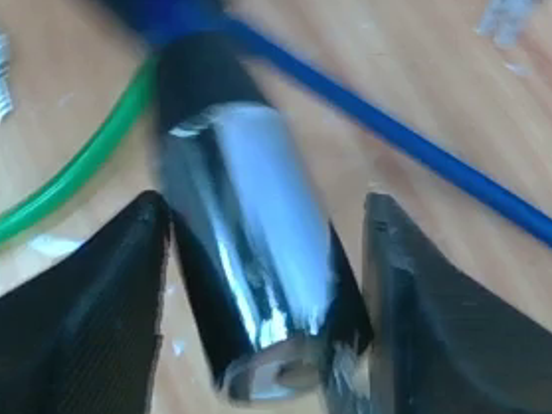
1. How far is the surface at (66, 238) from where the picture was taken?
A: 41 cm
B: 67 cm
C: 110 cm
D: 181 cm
A
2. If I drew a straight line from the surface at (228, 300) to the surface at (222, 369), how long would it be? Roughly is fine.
1 cm
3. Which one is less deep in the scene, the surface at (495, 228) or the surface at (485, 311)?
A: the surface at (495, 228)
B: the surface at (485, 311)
B
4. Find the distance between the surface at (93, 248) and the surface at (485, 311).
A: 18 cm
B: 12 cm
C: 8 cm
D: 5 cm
D
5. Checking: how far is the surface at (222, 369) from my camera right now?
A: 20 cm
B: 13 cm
B
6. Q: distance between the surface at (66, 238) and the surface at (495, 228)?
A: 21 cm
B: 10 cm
A
